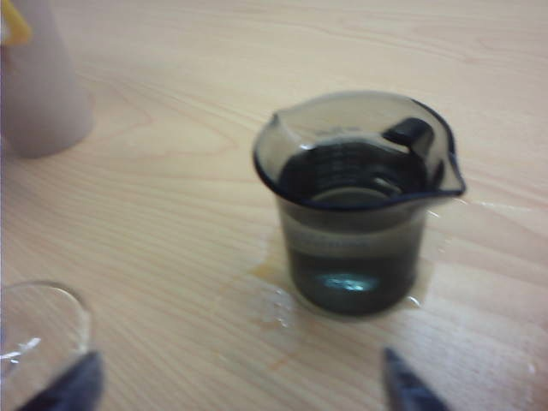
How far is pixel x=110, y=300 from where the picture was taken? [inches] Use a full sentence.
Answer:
Seen from the camera, pixel x=110, y=300 lies at a depth of 6.4 in.
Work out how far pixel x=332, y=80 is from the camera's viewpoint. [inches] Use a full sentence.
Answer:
From the lens, pixel x=332, y=80 is about 10.6 in away.
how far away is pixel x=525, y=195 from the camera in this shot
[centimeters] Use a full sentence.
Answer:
The distance between the lens and pixel x=525, y=195 is 17.3 cm.
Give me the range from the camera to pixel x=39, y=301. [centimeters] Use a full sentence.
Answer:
The distance from the camera to pixel x=39, y=301 is 16.8 cm.
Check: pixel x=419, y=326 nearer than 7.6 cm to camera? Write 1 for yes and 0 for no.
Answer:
0
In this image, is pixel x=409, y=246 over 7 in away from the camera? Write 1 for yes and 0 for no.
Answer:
0
